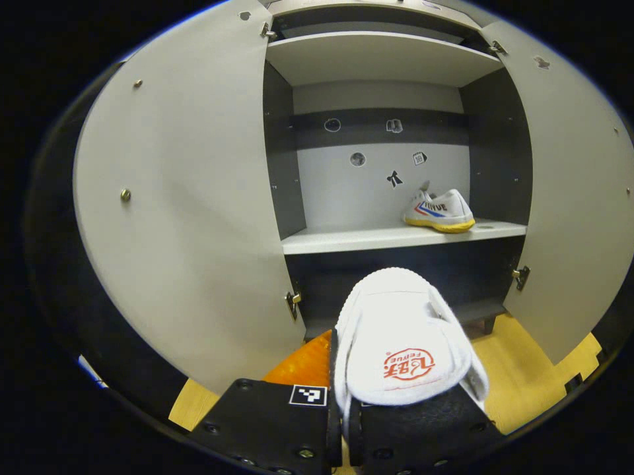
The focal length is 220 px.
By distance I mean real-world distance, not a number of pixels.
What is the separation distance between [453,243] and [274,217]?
0.48 metres

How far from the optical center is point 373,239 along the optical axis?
0.981 ft

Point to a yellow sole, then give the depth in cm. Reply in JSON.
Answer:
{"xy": [453, 228], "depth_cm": 27.0}

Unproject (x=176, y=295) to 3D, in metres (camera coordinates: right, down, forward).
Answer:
(-0.094, 0.042, 0.111)

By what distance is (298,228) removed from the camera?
49.6cm

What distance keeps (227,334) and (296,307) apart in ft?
0.62

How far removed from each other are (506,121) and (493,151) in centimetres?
9.9

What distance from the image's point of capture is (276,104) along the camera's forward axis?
331mm

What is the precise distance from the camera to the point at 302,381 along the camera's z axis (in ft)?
0.25

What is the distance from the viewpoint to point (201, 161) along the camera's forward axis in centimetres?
14.2

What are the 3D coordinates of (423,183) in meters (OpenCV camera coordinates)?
(0.271, -0.163, 0.478)

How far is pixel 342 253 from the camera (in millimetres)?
551

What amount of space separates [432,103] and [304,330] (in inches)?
26.73

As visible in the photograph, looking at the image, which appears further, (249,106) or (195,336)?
(249,106)

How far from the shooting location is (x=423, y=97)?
1.256 ft

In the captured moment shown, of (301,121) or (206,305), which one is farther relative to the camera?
(301,121)

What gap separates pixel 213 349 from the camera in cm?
13.0

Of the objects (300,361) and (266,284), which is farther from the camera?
(266,284)
